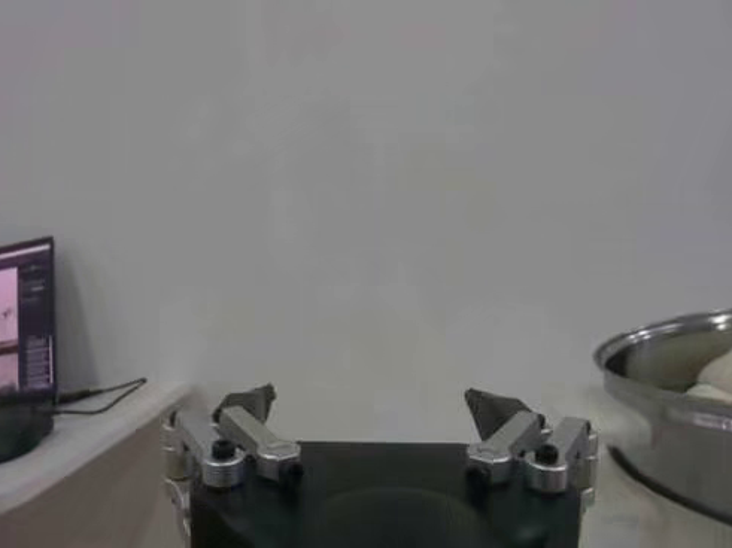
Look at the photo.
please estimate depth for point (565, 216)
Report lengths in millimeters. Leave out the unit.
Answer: 664
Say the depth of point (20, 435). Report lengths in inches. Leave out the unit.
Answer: 19.3
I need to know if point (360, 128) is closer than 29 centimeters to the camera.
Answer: Nope.
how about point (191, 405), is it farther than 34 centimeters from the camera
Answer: Yep.
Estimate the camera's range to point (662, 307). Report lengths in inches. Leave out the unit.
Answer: 25.6
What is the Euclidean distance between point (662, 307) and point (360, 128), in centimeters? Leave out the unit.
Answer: 47.3
